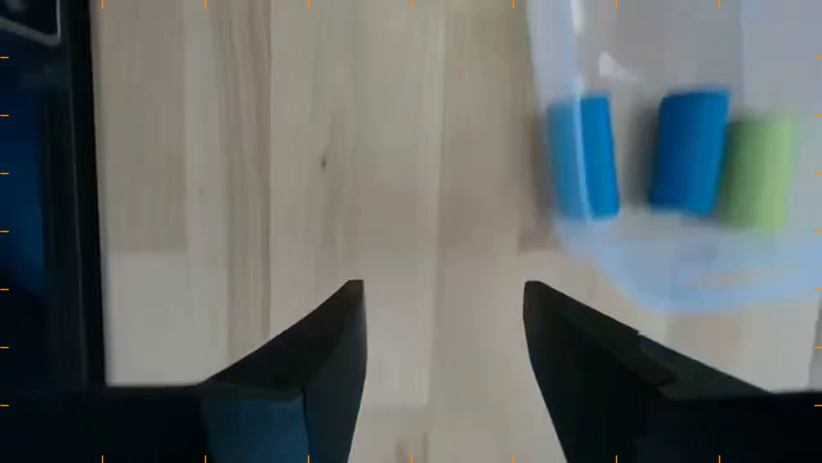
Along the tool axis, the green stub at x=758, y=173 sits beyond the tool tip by 12 centimetres.
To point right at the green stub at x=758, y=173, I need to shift 17 centimetres right and 1 centimetre up.
